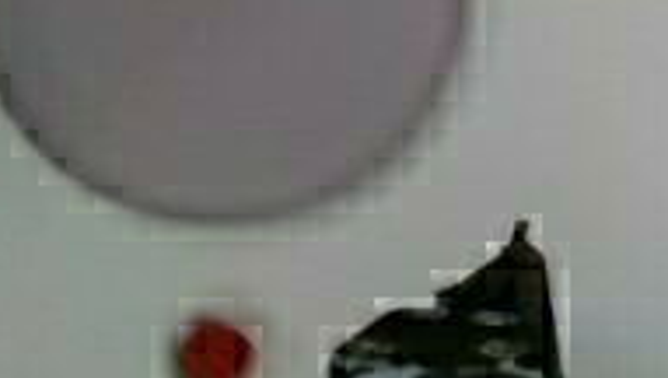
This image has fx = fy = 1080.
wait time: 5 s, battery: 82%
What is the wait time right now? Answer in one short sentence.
The wait time is 5 s.

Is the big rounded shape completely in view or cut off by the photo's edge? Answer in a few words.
Cut off by the edge

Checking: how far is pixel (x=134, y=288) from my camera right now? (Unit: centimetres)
58.4 centimetres.

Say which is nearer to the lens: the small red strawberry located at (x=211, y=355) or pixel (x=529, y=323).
Pixel (x=529, y=323).

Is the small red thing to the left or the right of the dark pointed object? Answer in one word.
Left

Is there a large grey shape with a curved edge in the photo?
Yes, there is a large grey shape with a curved edge.

